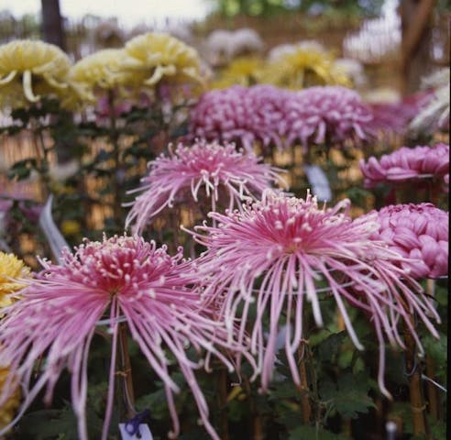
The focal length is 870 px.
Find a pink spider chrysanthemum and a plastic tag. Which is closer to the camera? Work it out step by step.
Pink spider chrysanthemum: at (293, 273), depth ≈ 80.9 cm
Plastic tag: at (318, 182), depth ≈ 124.9 cm
Depths: 80.9 < 124.9
Answer: pink spider chrysanthemum
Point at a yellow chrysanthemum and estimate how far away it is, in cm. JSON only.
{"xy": [304, 71], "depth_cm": 166.6}
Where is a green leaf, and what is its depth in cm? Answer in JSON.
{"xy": [347, 394], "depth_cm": 90.1}
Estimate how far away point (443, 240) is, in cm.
86.4
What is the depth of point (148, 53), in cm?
123.8
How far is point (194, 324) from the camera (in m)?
0.805
